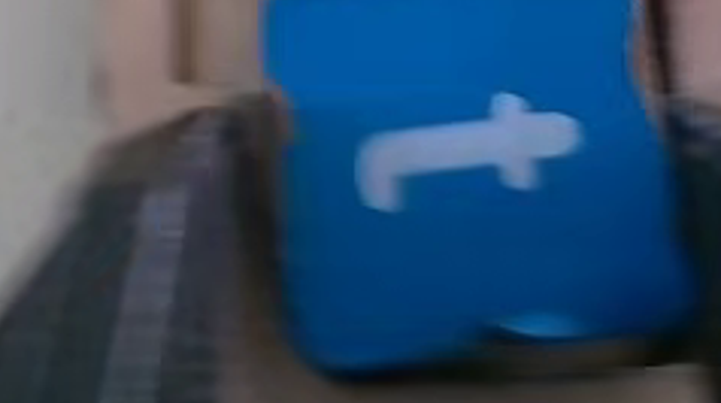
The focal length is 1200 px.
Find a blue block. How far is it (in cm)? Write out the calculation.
Pixel: (480, 183)
Opposite edges: (282, 183), (661, 133)
Apparent size = √((661 - 282)² + (183 - 133)²) = 382 px
Real size ≈ 2.9 cm
Distance = focal length × real size / apparent size = 1200 × 2.9 / 382 = 9.1 cm
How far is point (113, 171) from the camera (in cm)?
8.7
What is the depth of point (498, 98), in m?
0.093
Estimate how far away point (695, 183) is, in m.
0.087
